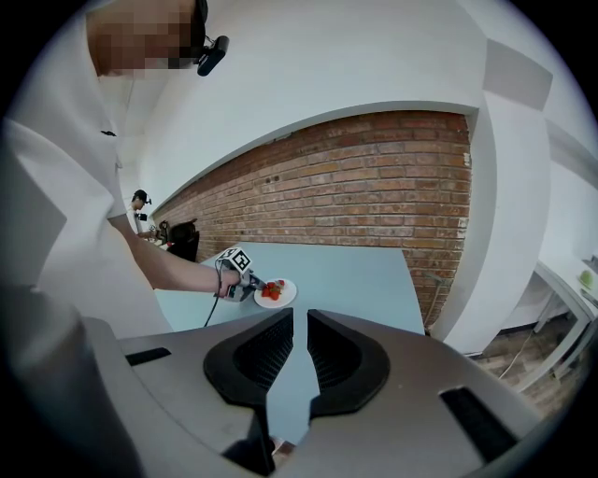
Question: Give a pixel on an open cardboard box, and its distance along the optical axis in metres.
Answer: I can't find the open cardboard box in this picture.

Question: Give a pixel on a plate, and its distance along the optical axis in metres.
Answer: [282, 296], 0.478 meters

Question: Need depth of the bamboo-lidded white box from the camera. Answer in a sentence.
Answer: No bamboo-lidded white box in view, so I can't say.

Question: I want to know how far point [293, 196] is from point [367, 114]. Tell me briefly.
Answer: Straight line: 0.588 meters.

